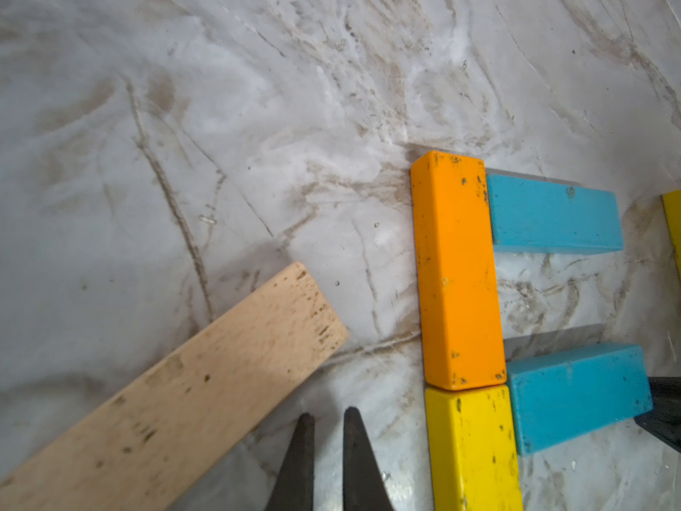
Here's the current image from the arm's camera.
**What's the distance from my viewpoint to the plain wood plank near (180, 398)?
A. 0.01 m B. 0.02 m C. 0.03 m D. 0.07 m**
D. 0.07 m

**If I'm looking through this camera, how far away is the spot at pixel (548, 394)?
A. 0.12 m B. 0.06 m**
A. 0.12 m

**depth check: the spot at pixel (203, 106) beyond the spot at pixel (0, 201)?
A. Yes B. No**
A. Yes

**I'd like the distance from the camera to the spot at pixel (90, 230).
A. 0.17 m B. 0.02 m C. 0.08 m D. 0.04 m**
C. 0.08 m

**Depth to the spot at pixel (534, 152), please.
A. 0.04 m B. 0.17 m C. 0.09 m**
B. 0.17 m

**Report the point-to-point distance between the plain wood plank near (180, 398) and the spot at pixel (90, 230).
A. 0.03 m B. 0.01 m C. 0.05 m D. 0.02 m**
C. 0.05 m

